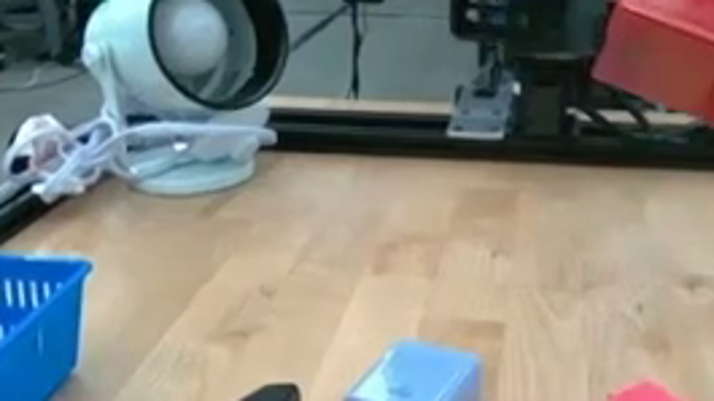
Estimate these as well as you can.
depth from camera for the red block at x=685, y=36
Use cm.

30.6 cm

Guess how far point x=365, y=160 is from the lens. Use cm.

76.8 cm

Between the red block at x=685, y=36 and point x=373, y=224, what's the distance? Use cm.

35.4 cm

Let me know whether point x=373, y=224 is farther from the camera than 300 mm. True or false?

true

